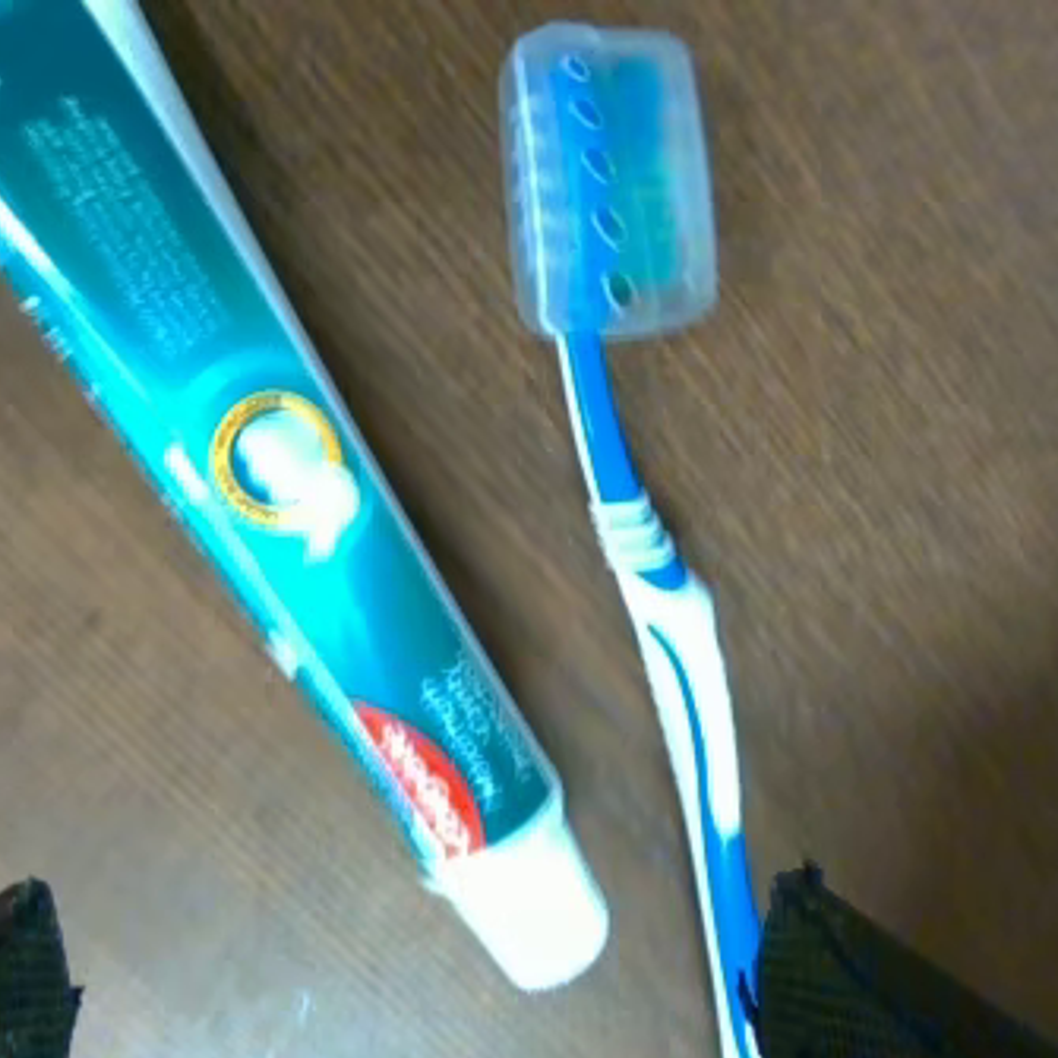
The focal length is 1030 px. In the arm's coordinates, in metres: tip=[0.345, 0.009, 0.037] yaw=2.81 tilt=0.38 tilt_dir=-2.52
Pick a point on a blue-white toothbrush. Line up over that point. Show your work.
Blue-white toothbrush: pixel (611, 184)
Going straight down, the gripper lands at: (332, 756)
Offset right in the picture ~ 0.032 m
Offset up in the picture ~ 0.076 m
Picture right, in the arm's axes = (cos(yaw), sin(yaw)) = (cos(2.81), sin(2.81)) = (-0.946, 0.326)
Picture up, in the arm's axes = (-sin(yaw), cos(yaw)) = (-0.326, -0.946)
Move = offset right * picture right + offset up * picture up = 0.032 * (-0.946, 0.326) + 0.076 * (-0.326, -0.946) = (-0.055, -0.061) m
Goal = tip + move = (0.345, 0.009) + (-0.055, -0.061) = (0.290, -0.052) m
Length of the move = sqrt((-0.055)**2 + (-0.061)**2) = 0.082 m
Lined up to begin with (within 0.02 m)? 0.082 >= 0.02, so no
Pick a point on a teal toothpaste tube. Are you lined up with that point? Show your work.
Teal toothpaste tube: pixel (20, 93)
Going straight down, the gripper lands at: (332, 756)
Offset right in the picture ~ -0.036 m
Offset up in the picture ~ 0.082 m
Picture right, in the arm's axes = (cos(yaw), sin(yaw)) = (cos(2.81), sin(2.81)) = (-0.946, 0.326)
Picture up, in the arm's axes = (-sin(yaw), cos(yaw)) = (-0.326, -0.946)
Move = offset right * picture right + offset up * picture up = -0.036 * (-0.946, 0.326) + 0.082 * (-0.326, -0.946) = (0.007, -0.089) m
Goal = tip + move = (0.345, 0.009) + (0.007, -0.089) = (0.352, -0.080) m
Length of the move = sqrt(0.007**2 + (-0.089)**2) = 0.089 m
Lined up (within 0.02 m)? 0.089 >= 0.02, so no
